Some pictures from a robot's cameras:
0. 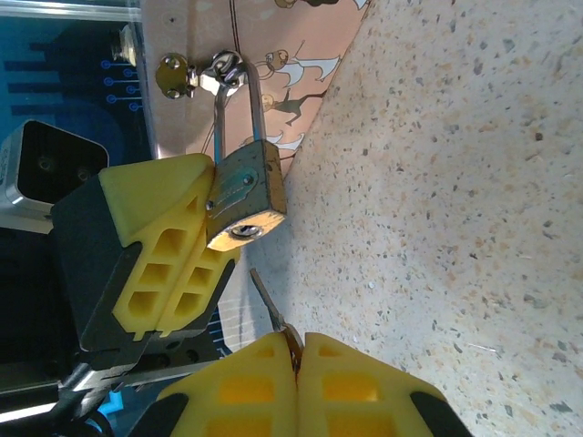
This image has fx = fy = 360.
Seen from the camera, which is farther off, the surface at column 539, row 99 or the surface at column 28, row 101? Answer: The surface at column 28, row 101
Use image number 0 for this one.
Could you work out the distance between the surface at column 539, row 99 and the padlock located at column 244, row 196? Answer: Roughly 8.1 cm
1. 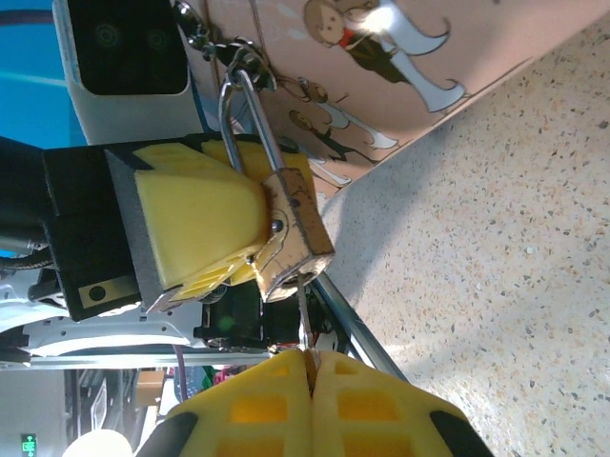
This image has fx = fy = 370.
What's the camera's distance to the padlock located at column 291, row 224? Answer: Roughly 8.9 cm
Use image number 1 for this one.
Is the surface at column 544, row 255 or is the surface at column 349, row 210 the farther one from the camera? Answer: The surface at column 349, row 210
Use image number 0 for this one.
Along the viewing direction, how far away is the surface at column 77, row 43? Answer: Roughly 70.9 cm
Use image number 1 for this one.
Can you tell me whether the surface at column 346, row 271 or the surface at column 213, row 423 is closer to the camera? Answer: The surface at column 213, row 423
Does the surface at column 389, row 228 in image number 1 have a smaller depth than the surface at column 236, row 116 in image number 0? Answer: No
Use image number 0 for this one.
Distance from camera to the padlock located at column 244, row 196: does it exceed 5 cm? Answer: Yes
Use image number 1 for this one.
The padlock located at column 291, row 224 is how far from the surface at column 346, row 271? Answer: Roughly 33.7 cm
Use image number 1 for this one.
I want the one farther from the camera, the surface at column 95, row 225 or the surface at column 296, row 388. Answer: The surface at column 95, row 225
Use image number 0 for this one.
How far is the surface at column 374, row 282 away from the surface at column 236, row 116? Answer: Roughly 10.1 cm
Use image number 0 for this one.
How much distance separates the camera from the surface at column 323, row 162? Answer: Roughly 19.6 cm
